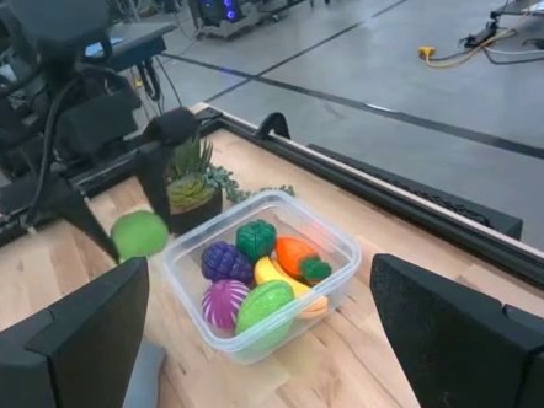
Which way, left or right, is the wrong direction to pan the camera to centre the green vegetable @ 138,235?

right

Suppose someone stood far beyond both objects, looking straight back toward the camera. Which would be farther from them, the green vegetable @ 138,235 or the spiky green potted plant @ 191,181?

the green vegetable

